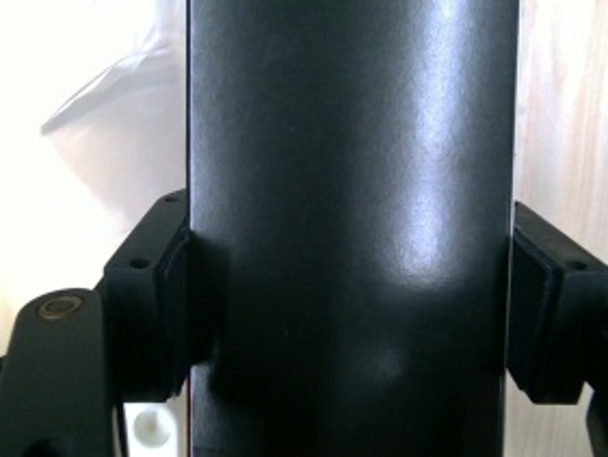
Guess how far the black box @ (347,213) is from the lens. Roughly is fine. 83 millimetres
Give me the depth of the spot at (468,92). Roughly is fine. 81 millimetres
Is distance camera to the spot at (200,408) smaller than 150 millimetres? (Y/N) Y
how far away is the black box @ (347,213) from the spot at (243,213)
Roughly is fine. 19 millimetres
